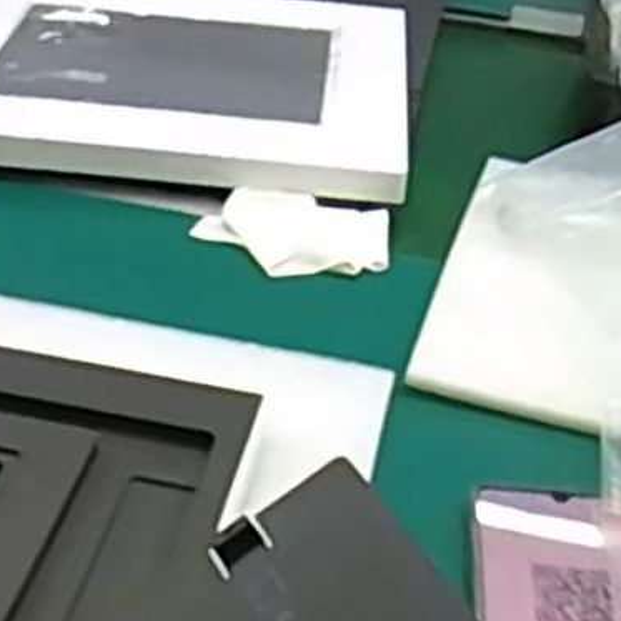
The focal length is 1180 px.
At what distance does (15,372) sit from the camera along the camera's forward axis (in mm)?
479

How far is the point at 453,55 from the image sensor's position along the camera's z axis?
90.5 centimetres

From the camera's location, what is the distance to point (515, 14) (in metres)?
0.96

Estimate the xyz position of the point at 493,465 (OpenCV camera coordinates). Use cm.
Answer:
(7.5, 6.4, 48.6)

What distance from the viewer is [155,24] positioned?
81.1cm

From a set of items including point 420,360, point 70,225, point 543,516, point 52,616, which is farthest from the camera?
point 70,225

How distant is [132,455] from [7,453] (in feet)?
0.15

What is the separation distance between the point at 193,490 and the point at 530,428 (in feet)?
0.50

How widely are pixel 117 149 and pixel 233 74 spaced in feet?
0.40

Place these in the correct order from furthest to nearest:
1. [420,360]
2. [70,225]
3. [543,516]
[70,225] > [420,360] > [543,516]

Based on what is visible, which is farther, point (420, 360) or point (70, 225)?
point (70, 225)

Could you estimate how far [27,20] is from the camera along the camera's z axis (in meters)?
0.79

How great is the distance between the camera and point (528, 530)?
0.45m

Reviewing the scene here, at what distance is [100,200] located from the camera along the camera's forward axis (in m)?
0.65

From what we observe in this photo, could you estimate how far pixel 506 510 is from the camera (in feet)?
1.50

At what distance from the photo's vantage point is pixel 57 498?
429 millimetres

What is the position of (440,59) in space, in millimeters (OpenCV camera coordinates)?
(98, -190, 896)

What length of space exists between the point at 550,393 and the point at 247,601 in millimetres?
221

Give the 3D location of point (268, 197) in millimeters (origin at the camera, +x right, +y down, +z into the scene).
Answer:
(-23, -62, 644)

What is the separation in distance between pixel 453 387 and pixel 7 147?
0.962ft

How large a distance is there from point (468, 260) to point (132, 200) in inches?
7.41

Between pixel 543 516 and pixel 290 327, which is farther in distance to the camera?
pixel 290 327

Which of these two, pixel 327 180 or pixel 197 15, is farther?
pixel 197 15
